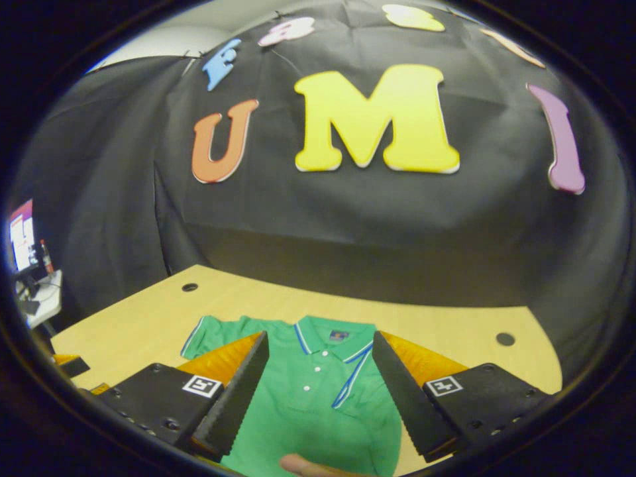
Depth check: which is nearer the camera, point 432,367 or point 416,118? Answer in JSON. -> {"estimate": "point 432,367"}
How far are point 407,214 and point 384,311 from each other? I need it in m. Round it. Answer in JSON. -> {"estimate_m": 0.26}
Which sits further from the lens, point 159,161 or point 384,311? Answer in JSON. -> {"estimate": "point 159,161"}
